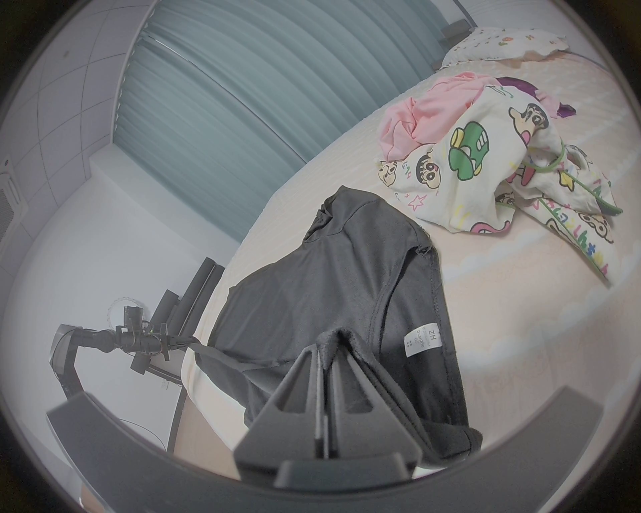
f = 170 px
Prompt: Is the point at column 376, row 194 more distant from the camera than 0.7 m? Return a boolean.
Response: False

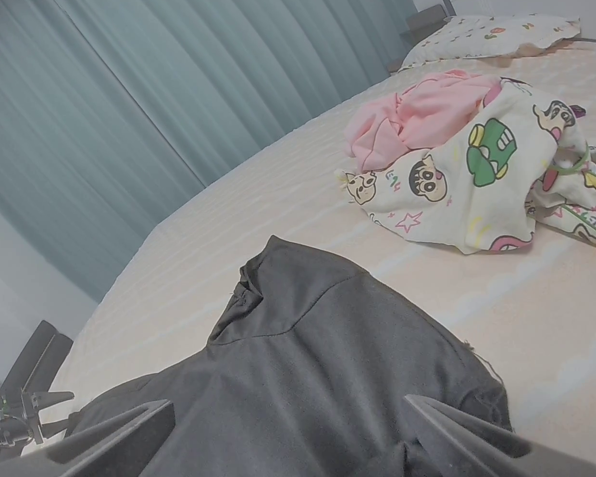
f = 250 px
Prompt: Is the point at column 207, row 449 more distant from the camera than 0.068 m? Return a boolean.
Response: True

